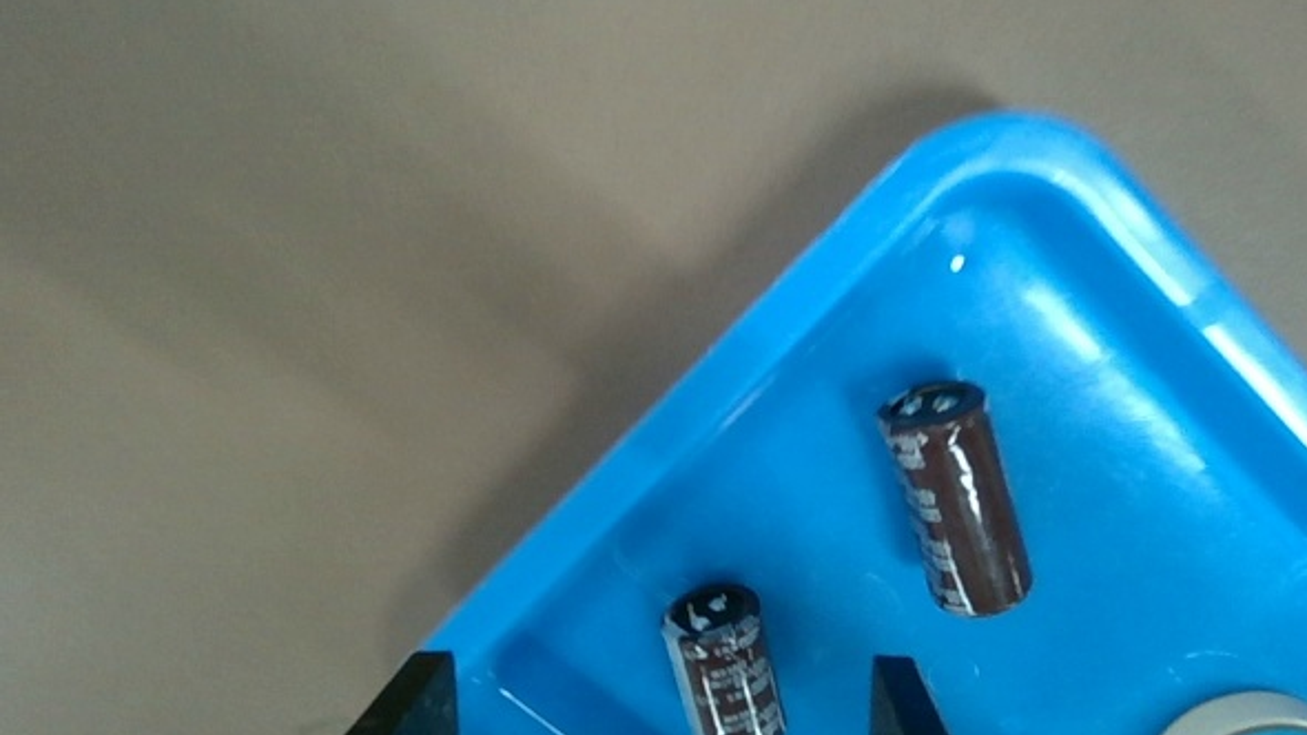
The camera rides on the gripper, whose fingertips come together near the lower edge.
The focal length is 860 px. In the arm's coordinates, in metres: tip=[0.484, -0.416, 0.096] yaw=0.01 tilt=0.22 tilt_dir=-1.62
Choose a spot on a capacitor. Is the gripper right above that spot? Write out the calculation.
Capacitor: at (712, 625)
Going straight down, the gripper lands at: (685, 494)
Error right in the picture ~ 0.008 m
Error up in the picture ~ -0.031 m
Picture right, in the arm's axes = (cos(yaw), sin(yaw)) = (cos(0.01), sin(0.01)) = (1.000, 0.010)
Picture up, in the arm's axes = (-sin(yaw), cos(yaw)) = (-0.010, 1.000)
Move = error right * picture right + error up * picture up = 0.008 * (1.000, 0.010) + (-0.031) * (-0.010, 1.000) = (0.008, -0.031) m
Goal = tip + move = (0.484, -0.416) + (0.008, -0.031) = (0.492, -0.447) m
Distance to move = sqrt(0.008**2 + (-0.031)**2) = 0.032 m
Lined up (within 0.02 m)? 0.032 >= 0.02, so no
